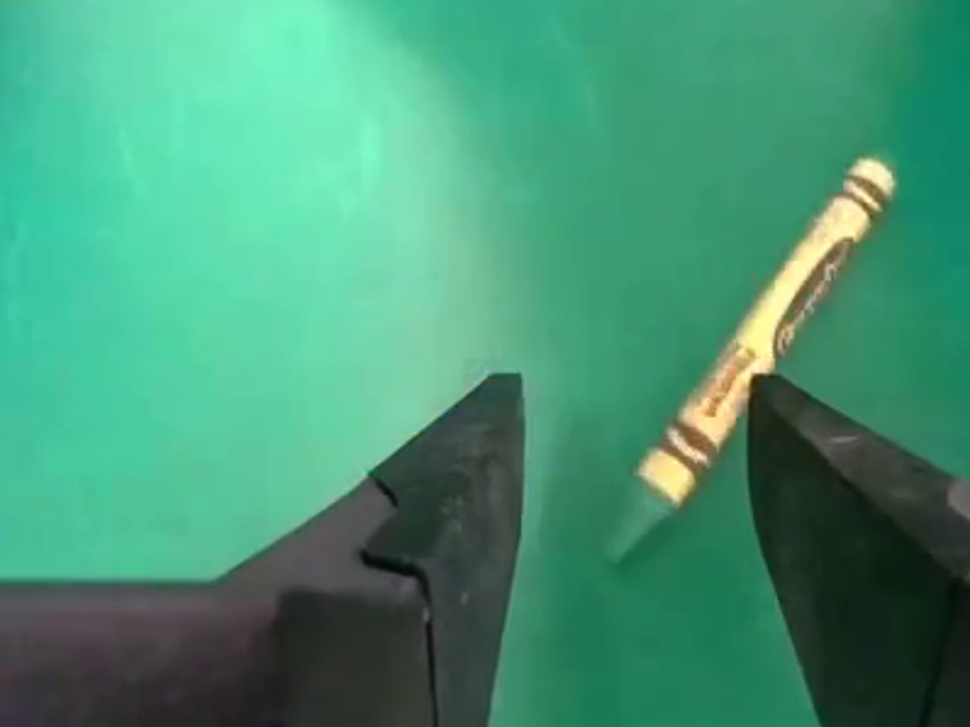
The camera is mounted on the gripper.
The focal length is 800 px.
Seen from the wrist camera, the yellow-green crayon @ (764, 350) is offset from the fingertips by 2.4 cm to the right.
Counting only the direction the gripper points, the yellow-green crayon @ (764, 350) is ahead of the jaw tips by 4.0 cm.
